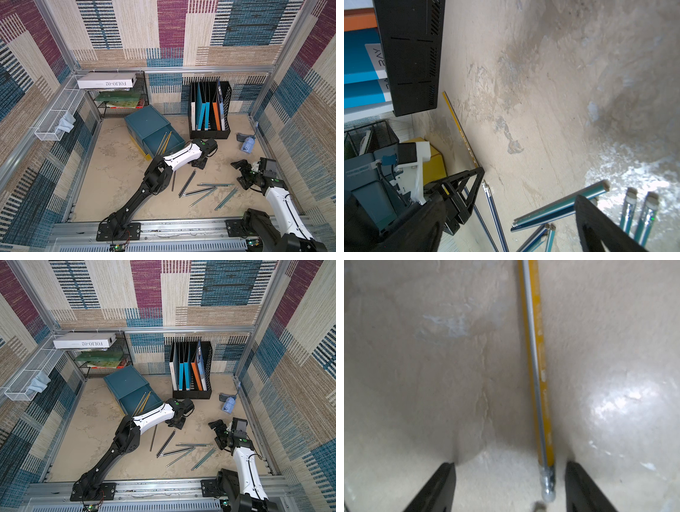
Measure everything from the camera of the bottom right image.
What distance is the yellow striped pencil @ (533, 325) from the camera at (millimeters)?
72 millimeters
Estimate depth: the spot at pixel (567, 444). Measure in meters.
0.086 meters
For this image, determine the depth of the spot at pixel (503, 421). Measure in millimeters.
85 millimeters
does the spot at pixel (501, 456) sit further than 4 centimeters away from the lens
yes
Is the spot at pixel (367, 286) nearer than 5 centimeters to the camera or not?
no
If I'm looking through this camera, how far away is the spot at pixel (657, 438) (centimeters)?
8.4 centimeters
